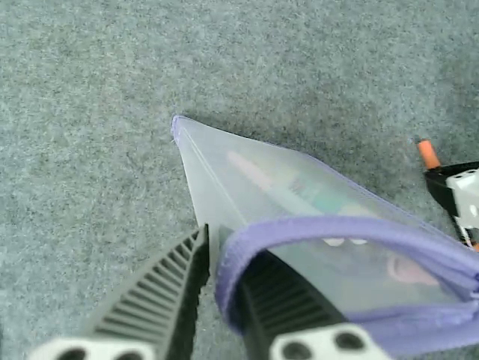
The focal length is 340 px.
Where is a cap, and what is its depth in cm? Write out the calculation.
Pixel: (428, 154)
Edges: (422, 139), (434, 168)
Size in the image = sqrt((434 - 422)^2 + (168 - 139)^2) = 31 px
Real size: about 3.0 cm
Depth = focal length * real size / size in the image = 340 * 3.0 / 31 = 32.9 cm
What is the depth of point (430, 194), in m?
0.331
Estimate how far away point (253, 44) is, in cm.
32.1
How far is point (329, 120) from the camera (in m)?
0.325
